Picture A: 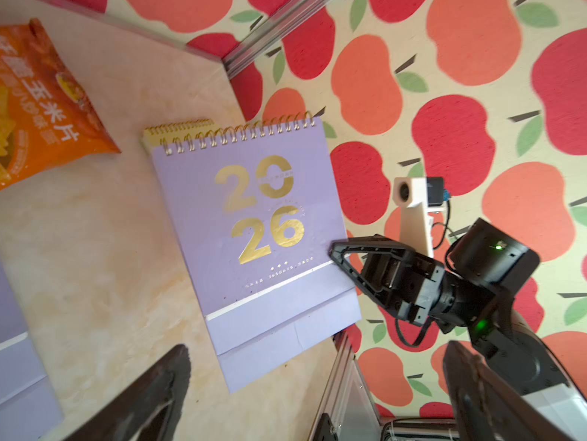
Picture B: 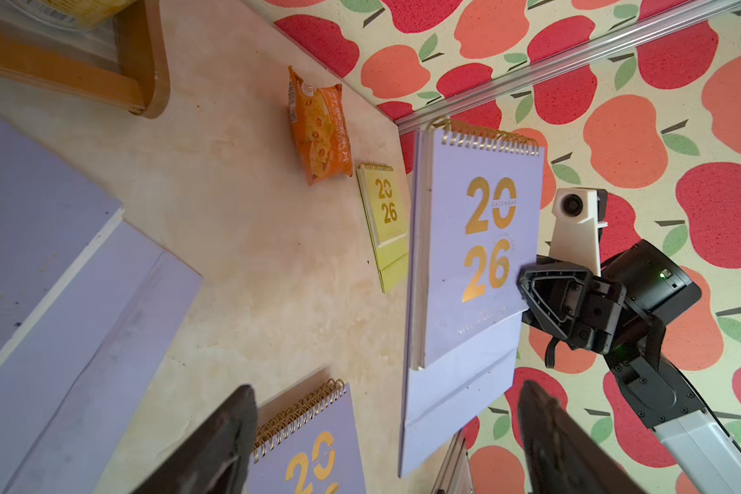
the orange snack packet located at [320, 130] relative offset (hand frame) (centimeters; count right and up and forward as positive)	(-7.8, +0.1, +34.3)
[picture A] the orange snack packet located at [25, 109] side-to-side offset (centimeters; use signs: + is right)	-24.5
